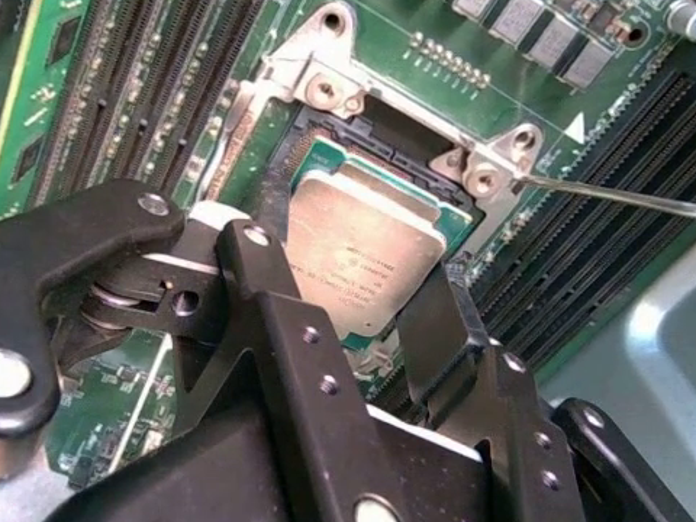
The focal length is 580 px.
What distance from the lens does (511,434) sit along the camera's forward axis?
0.305 ft

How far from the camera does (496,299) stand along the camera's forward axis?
0.174 meters

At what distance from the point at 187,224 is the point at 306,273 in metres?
0.041

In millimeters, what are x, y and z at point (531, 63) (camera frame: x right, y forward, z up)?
(43, 139, 47)

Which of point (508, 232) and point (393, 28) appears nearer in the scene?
point (393, 28)

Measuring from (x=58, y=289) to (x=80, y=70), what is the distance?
7.3 centimetres

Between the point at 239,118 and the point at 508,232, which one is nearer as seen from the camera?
the point at 239,118

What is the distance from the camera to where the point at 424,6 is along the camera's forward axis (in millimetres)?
131

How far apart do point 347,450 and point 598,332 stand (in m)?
0.144

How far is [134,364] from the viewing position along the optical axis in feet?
0.599

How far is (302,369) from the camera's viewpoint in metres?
0.075

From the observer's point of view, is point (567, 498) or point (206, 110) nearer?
point (567, 498)

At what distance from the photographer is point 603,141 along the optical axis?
0.151m

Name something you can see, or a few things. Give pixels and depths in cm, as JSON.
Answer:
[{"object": "cpu", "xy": [361, 245], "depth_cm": 14.4}, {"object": "thin metal locking lever", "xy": [644, 200], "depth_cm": 11.7}]

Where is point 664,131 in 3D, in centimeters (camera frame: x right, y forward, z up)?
(7.9, 14.8, 3.2)

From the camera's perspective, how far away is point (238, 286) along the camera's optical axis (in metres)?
0.094

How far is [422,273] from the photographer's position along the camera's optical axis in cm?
14.9

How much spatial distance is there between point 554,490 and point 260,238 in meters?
0.065
